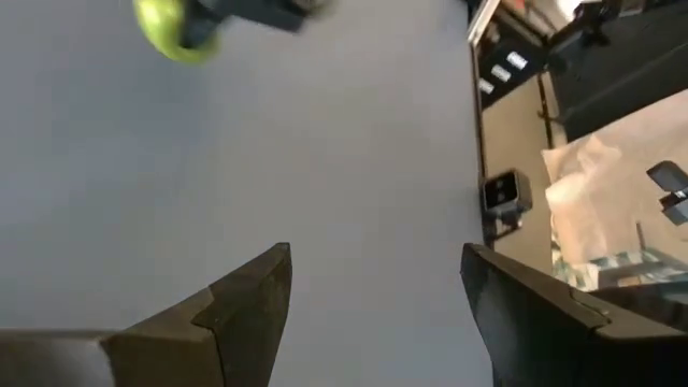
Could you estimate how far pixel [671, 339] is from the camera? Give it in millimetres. Looks like 45 mm.
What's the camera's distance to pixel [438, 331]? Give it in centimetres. It's 31.9 cm away.
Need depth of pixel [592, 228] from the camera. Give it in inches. Approximately 75.2 in.
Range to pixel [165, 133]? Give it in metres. Estimated at 0.263 m.
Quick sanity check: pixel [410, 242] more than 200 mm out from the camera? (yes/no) Yes.
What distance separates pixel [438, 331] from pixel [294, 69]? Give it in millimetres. About 291 mm, straight-line.
